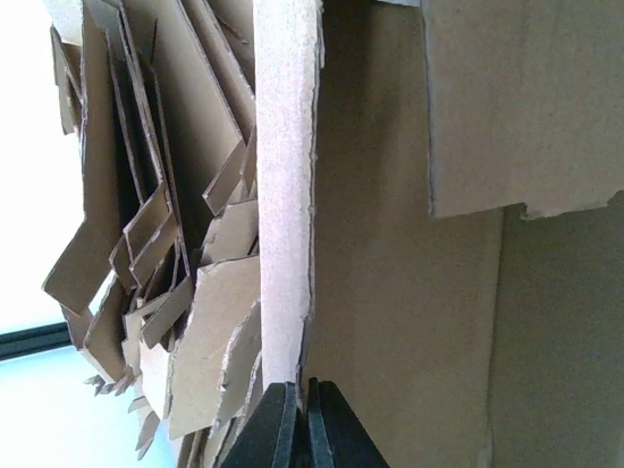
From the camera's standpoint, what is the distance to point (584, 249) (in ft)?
0.45

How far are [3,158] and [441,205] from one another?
546 millimetres

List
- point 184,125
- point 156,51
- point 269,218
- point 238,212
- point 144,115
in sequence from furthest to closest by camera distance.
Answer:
point 156,51
point 184,125
point 144,115
point 238,212
point 269,218

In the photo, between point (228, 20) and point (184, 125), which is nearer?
point (228, 20)

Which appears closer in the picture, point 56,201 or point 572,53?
point 572,53

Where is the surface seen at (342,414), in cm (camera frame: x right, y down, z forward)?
(0.5, 3.0, 7.4)

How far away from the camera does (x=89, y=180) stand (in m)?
0.23

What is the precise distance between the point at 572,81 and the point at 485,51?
0.86 inches

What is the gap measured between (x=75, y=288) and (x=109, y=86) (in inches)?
5.82

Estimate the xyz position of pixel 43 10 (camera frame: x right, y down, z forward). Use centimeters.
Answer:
(-25.3, -21.1, 41.3)

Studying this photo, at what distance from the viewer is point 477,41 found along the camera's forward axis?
0.08 metres

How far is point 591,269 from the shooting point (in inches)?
5.35

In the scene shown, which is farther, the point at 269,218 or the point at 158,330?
the point at 158,330

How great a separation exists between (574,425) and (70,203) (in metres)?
0.58

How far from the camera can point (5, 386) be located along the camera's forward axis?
0.61 m

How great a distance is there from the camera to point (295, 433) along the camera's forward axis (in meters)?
0.07

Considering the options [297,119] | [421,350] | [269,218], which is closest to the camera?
[297,119]

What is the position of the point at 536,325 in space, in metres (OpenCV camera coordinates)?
(0.077, 0.032, 0.153)

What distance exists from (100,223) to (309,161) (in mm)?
192

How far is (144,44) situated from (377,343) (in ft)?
1.20

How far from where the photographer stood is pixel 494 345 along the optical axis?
6.54 inches

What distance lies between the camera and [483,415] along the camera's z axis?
0.558 feet

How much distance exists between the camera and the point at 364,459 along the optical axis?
0.06 metres
